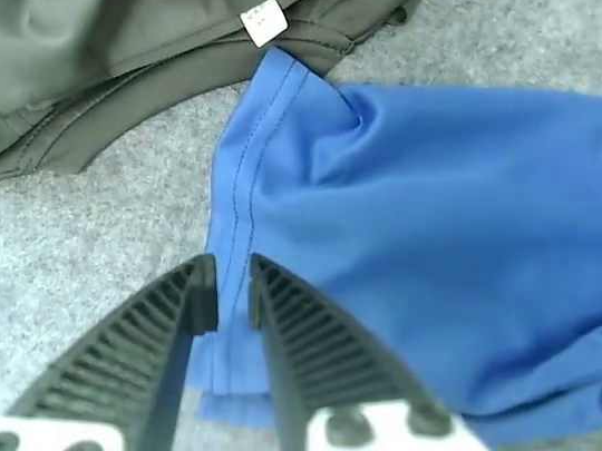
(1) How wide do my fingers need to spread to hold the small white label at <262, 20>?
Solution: about 1.4 centimeters
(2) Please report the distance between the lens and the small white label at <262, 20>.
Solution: about 17.5 centimeters
